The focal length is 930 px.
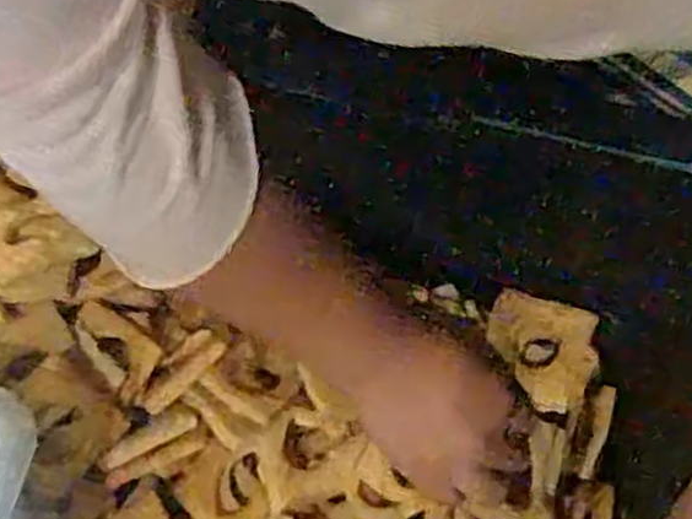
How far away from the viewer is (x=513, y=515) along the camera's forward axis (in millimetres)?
533

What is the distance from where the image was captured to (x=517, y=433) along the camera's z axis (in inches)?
21.24

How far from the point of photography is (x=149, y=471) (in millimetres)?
543

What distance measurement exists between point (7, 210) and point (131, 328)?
101 millimetres

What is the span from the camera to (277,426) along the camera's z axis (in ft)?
1.793

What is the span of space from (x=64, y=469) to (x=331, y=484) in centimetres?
14.3

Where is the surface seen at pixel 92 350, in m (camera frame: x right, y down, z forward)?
(-0.137, 0.047, 0.534)

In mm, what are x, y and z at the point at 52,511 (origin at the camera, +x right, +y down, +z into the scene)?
(-148, 126, 512)

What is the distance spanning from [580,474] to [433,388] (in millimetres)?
94

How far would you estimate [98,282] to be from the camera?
21.52 inches

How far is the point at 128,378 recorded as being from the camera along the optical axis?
540 mm

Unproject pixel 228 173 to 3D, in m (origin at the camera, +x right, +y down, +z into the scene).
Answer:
(-0.045, -0.035, 0.365)

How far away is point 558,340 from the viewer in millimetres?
541

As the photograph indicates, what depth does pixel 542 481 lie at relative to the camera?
21.16 inches

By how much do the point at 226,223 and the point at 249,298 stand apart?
182 mm

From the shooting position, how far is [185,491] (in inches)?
22.01
